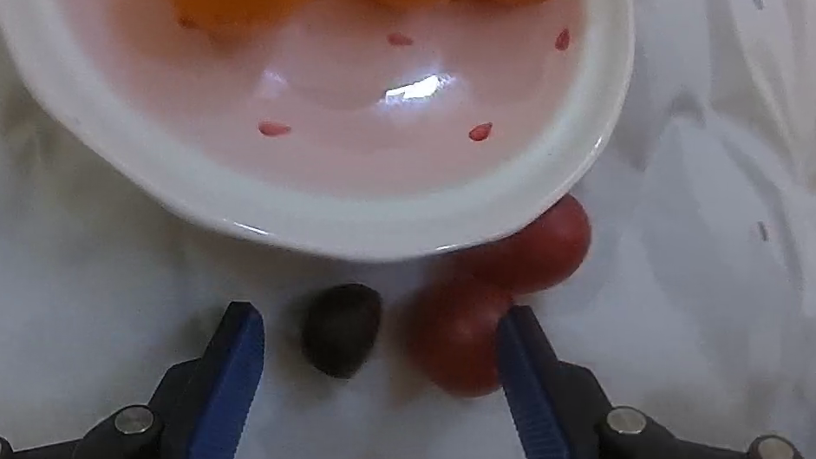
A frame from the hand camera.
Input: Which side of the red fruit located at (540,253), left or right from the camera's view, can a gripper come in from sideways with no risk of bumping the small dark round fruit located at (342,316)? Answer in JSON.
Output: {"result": "right"}
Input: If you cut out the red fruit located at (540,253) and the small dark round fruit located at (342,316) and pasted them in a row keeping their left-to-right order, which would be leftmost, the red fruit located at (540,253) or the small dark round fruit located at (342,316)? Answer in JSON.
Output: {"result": "the small dark round fruit"}
